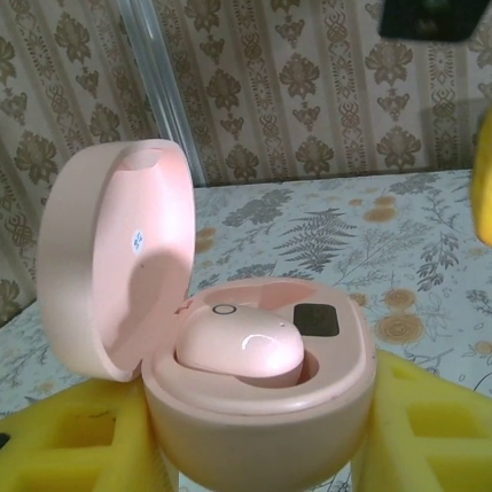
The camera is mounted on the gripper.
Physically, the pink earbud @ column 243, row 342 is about 2.0 cm in length.
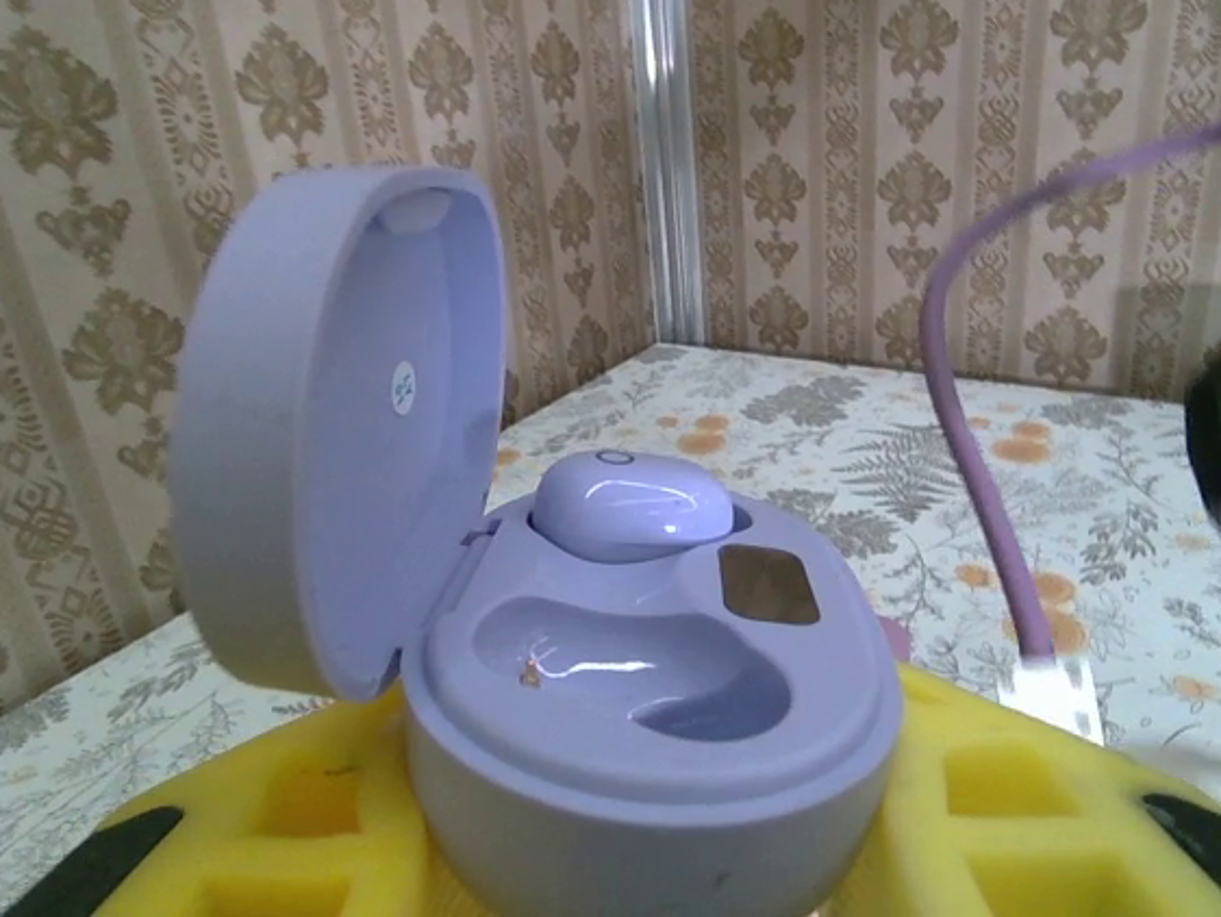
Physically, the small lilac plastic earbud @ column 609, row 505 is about 2.1 cm in length.
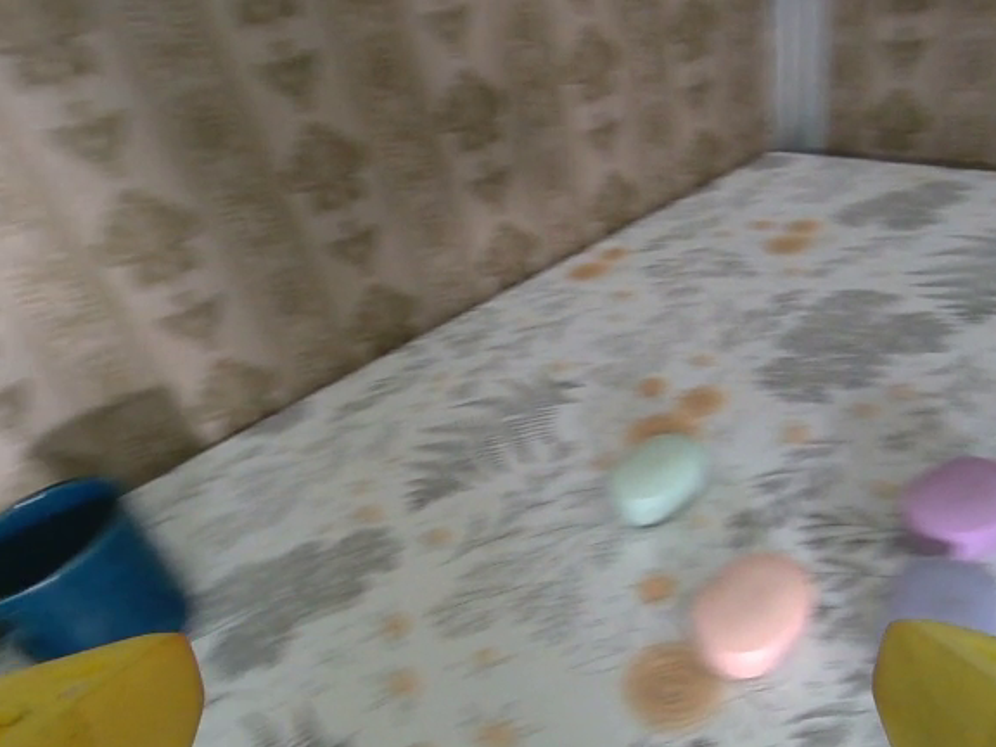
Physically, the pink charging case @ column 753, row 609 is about 6.1 cm in length.
